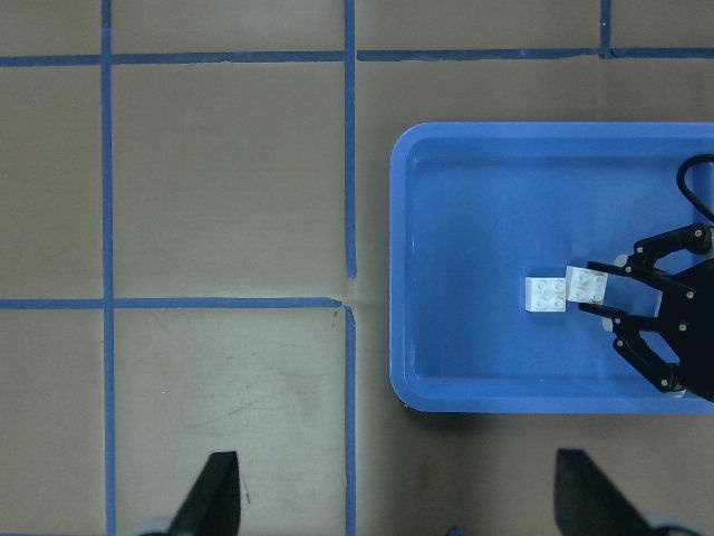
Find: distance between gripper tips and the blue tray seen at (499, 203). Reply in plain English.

381 millimetres from the fingertips.

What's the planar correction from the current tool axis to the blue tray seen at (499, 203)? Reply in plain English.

The gripper should go 120 millimetres to the right and 82 millimetres up.

